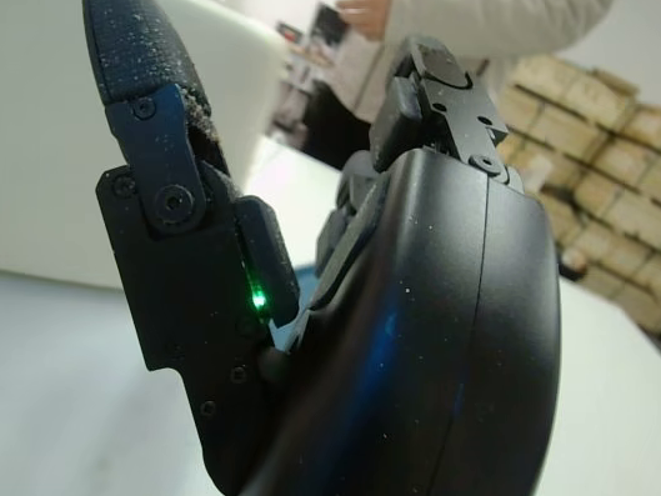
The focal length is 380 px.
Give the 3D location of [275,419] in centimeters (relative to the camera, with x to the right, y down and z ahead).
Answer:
(-1.0, 3.2, 7.0)

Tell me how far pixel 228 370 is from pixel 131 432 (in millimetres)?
129

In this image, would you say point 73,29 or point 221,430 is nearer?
point 221,430

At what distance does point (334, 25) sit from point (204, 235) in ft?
13.102

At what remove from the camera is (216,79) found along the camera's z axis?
6.51 inches

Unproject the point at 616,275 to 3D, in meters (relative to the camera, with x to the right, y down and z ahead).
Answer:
(2.236, 0.213, 3.170)

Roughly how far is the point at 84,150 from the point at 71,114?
17 millimetres

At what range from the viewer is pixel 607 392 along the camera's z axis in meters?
0.398

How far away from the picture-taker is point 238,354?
7.0 centimetres

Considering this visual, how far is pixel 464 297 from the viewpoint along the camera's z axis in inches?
2.67

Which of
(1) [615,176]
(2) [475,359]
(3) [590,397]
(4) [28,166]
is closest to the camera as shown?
(2) [475,359]

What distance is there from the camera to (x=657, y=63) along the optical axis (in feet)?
8.983

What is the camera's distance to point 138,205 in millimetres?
69

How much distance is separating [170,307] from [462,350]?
5.2cm

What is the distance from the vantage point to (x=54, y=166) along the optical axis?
0.535ft

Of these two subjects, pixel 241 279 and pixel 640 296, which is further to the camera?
pixel 640 296

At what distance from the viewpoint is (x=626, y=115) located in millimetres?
2872

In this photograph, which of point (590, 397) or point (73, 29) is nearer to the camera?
point (73, 29)

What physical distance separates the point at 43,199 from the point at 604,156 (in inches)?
144.74

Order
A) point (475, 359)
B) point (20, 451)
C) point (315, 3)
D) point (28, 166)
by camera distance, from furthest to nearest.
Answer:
point (315, 3) → point (28, 166) → point (20, 451) → point (475, 359)

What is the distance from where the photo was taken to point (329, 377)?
0.063 m

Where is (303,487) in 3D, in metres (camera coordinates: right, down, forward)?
(-0.004, 0.037, 0.058)

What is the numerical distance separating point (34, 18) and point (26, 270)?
0.125m
